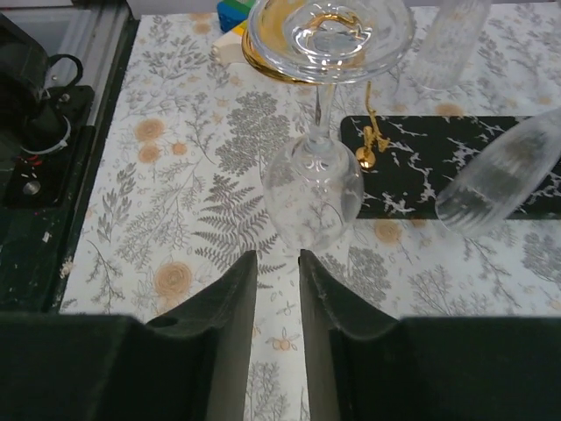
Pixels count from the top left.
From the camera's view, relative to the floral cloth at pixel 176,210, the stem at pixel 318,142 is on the right.
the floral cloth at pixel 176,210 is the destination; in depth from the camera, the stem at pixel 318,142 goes farther
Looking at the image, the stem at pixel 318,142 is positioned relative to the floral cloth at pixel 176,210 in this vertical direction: up.
